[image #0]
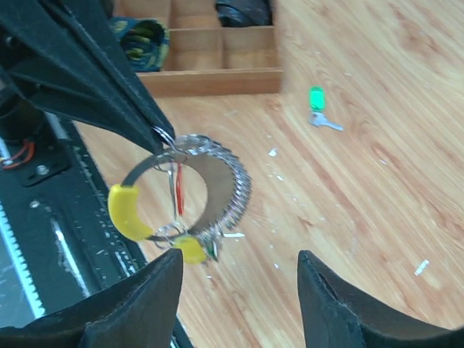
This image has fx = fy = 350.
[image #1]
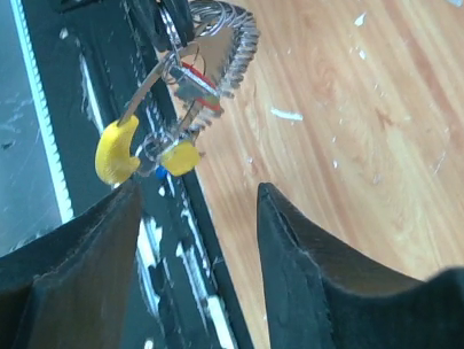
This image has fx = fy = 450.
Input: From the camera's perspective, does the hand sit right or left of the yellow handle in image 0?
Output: Right.
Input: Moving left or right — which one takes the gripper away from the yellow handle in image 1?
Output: Right.
